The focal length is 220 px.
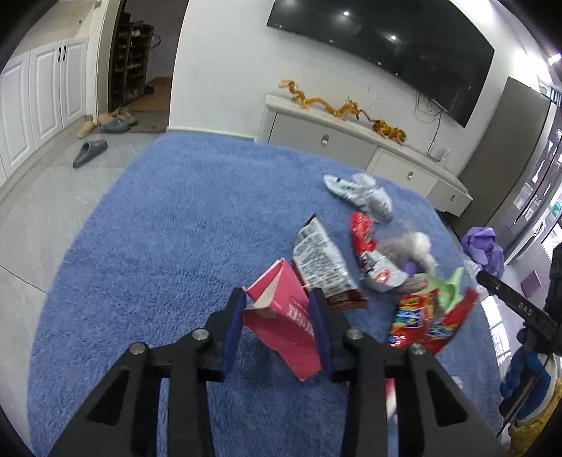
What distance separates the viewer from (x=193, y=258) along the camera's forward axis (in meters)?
0.178

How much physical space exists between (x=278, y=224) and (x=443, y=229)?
1.213ft

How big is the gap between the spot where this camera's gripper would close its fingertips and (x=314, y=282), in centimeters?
4.2

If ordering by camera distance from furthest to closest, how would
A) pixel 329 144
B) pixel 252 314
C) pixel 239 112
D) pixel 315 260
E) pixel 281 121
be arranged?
pixel 239 112 → pixel 329 144 → pixel 281 121 → pixel 315 260 → pixel 252 314

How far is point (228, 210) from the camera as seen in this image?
0.229 meters

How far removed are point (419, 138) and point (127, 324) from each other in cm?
180.4

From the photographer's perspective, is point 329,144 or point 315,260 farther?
point 329,144

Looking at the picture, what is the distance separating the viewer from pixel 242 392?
118 mm

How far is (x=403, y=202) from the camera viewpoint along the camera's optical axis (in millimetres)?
363

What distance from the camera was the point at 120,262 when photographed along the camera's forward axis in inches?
6.02

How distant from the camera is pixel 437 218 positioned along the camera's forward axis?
0.379 meters

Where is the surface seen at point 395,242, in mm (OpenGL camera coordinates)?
(126, -6, -208)

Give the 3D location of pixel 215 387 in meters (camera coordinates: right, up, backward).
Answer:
(-0.042, -0.101, -0.115)

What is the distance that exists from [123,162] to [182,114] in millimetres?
474

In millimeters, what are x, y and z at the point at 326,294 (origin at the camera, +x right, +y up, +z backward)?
(37, -44, -159)

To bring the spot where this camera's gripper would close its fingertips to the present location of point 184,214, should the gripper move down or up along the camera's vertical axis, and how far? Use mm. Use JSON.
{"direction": "up", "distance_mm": 58}

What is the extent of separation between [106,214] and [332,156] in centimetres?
109.2

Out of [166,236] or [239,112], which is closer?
[166,236]

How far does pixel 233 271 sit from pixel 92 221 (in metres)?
0.168

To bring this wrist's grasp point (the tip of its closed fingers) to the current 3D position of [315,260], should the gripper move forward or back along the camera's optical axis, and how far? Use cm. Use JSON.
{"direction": "forward", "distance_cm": 4.9}

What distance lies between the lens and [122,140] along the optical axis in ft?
3.613

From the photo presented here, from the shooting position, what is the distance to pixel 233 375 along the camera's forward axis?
0.408ft

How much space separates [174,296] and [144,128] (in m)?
1.701

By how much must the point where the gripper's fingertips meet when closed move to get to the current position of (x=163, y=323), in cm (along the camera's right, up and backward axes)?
(-8.5, -2.9, -0.3)

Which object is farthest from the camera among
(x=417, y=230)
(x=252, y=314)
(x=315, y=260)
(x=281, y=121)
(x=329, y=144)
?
(x=329, y=144)

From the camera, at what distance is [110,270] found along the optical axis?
14.4 cm

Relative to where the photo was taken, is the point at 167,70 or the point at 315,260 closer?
the point at 315,260
